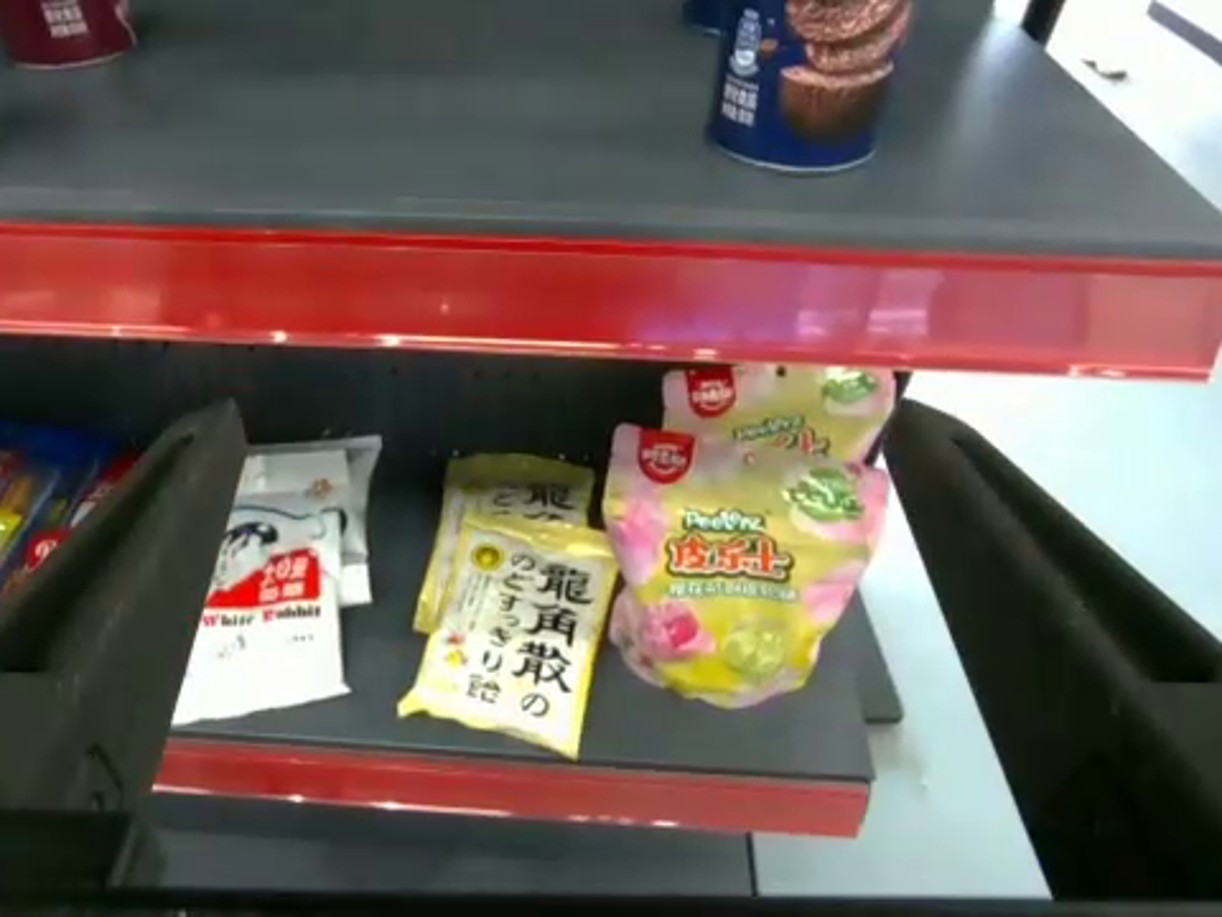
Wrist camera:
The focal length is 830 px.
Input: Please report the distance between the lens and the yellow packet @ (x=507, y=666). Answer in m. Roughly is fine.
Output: It's about 0.61 m away.
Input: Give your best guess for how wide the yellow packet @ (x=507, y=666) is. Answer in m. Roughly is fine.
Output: 0.12 m or so.
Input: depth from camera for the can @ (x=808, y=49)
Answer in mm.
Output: Maybe 280 mm.
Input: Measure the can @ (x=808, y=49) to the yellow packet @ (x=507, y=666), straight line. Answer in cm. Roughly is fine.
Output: I'd say 45 cm.
